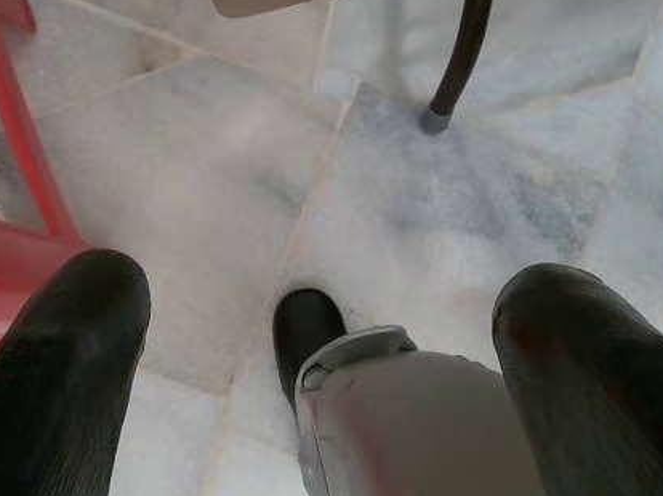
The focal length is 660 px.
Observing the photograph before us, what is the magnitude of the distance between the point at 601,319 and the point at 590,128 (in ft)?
2.125

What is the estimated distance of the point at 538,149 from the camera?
671 mm

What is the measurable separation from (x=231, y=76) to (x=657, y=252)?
0.463 m

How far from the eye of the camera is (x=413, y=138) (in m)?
0.655

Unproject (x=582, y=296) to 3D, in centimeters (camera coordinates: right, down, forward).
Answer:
(3.4, 0.7, 9.2)

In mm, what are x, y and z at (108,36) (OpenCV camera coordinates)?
(-217, -205, 621)

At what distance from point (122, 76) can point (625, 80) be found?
502 millimetres

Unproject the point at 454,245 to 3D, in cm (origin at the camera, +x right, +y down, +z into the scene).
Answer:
(11.9, -0.1, 65.8)

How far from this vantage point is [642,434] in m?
0.069

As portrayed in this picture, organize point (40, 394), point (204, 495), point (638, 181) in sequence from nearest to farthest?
point (40, 394), point (204, 495), point (638, 181)

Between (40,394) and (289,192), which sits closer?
(40,394)

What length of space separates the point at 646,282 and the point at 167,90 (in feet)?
1.694

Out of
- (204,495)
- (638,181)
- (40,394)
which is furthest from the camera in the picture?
(638,181)

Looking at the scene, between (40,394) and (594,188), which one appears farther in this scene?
(594,188)

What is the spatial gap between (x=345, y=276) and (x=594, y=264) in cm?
25.5

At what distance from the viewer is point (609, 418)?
0.242 ft

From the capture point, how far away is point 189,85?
0.629m

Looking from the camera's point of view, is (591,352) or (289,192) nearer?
(591,352)

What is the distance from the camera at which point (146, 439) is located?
608 millimetres

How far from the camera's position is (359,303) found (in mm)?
644

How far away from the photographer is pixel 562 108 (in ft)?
2.218

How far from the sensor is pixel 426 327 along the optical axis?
0.652m

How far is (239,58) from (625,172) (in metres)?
0.403
